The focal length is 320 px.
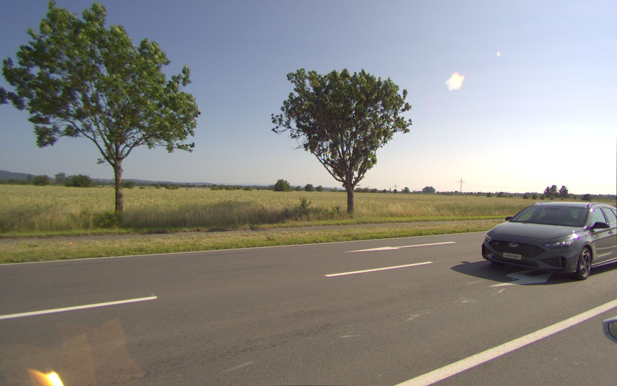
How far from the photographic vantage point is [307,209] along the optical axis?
845 inches

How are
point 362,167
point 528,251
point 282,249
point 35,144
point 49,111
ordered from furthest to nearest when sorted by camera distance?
point 362,167
point 35,144
point 49,111
point 282,249
point 528,251

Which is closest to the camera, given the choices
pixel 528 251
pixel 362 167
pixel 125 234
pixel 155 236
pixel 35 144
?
pixel 528 251

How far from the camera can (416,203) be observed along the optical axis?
29580 mm

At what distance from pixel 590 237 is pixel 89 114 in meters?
18.7

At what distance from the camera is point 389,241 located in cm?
1059

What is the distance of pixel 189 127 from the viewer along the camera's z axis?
16.4m

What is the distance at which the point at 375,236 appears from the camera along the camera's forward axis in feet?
39.9

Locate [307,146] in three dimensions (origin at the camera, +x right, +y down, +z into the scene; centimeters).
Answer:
(-29, -348, 2365)

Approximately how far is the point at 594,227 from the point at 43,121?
20743mm

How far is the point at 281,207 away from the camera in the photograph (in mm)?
21228

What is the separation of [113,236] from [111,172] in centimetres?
536

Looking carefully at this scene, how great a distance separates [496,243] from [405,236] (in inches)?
196

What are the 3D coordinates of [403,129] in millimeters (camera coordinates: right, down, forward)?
(6790, -4641, 23249)

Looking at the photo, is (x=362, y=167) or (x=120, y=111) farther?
(x=362, y=167)

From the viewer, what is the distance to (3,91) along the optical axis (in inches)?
546

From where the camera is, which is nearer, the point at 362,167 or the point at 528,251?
the point at 528,251

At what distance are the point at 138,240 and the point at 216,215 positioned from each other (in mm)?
8174

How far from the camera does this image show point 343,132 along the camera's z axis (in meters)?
20.0

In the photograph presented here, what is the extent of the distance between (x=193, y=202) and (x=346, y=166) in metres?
10.8

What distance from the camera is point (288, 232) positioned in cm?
1275

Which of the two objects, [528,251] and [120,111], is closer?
[528,251]

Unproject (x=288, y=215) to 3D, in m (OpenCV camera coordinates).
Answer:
(-1.43, 1.22, 20.38)
